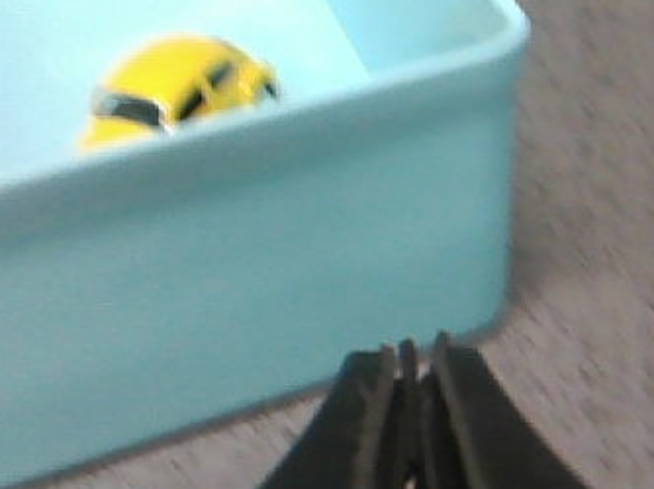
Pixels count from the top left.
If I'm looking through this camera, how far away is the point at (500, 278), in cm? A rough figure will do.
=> 27cm
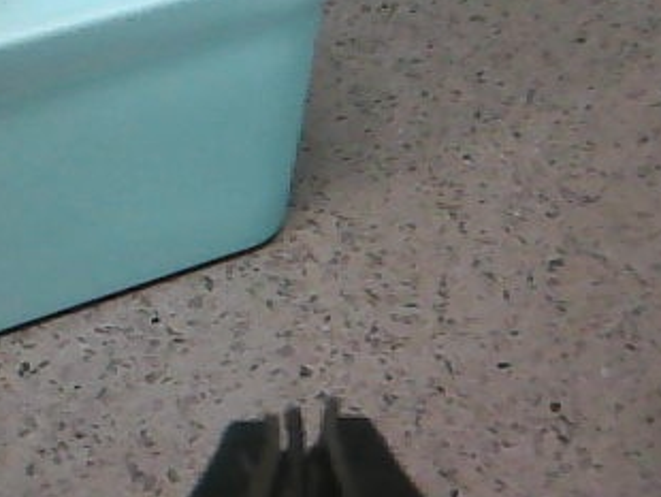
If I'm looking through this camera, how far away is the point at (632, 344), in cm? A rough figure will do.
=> 26cm
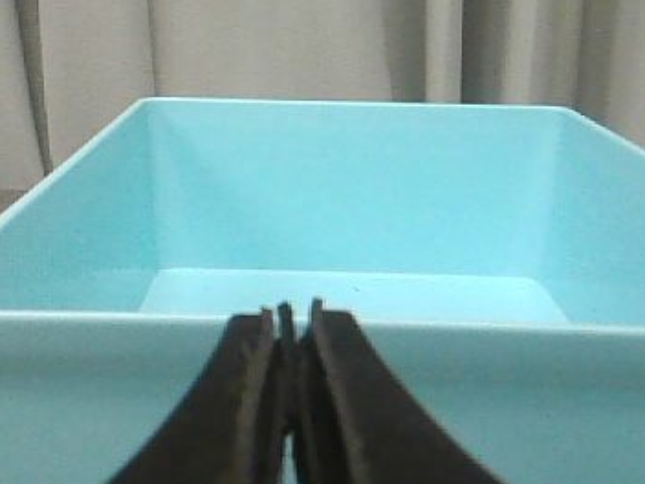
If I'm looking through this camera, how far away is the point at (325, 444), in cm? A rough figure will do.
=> 10cm
